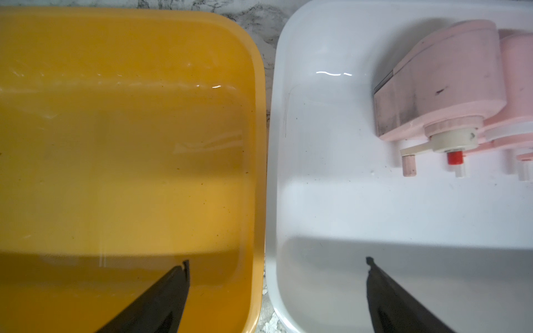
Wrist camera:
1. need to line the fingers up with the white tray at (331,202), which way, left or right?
Right, that's it.
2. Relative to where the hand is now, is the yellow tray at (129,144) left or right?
Hmm, left.
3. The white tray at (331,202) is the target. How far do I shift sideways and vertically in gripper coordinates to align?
To line the gripper up with the white tray at (331,202) in its own frame, it should move 61 millimetres to the right and 27 millimetres down.
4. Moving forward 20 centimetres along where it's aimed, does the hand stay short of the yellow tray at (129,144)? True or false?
false
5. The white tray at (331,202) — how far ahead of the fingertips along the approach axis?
That'd be 95 millimetres.
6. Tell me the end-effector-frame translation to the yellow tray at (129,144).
The gripper should go 152 millimetres to the left, 21 millimetres up and 126 millimetres forward.
